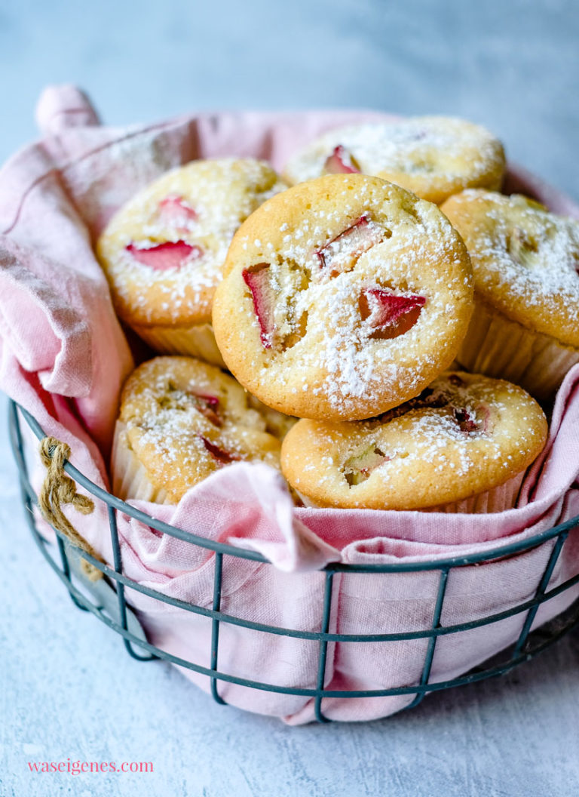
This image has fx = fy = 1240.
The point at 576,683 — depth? 37.0 cm
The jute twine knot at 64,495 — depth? 32.9 cm
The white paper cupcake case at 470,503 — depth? 34.0 cm
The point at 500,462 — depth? 32.9 cm
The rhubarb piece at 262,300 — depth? 33.9 cm
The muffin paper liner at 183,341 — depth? 38.7 cm
